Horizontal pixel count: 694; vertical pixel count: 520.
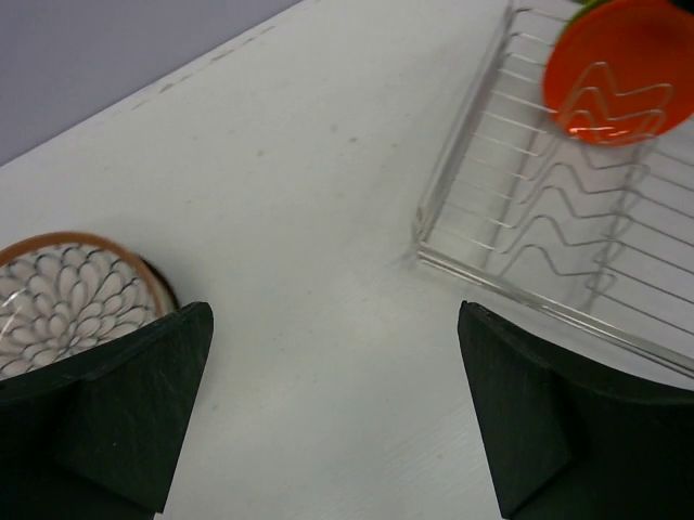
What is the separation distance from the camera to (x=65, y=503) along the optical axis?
78 mm

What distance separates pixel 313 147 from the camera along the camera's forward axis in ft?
1.587

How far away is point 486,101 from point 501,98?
0.018m

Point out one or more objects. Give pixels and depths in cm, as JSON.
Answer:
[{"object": "rack", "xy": [542, 217], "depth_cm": 45.5}, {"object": "patterned cream plate", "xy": [60, 303], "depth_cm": 38.9}]

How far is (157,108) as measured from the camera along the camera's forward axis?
1.641ft

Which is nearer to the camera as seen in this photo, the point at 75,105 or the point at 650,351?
the point at 650,351

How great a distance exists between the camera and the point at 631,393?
69mm

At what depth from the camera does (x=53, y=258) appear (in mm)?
387

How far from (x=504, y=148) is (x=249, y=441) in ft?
1.350

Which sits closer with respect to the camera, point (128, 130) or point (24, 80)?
point (24, 80)

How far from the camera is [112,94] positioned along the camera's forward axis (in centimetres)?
49.8

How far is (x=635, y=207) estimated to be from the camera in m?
0.454

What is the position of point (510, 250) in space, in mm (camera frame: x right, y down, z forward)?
(169, -16, 447)

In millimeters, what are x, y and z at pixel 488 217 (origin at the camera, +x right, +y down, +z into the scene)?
(149, -52, 456)

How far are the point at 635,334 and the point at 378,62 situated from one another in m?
0.415

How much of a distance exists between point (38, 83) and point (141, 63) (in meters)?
0.107

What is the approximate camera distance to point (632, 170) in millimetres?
464

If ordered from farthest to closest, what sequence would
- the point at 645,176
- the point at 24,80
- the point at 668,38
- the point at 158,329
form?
the point at 645,176
the point at 24,80
the point at 668,38
the point at 158,329
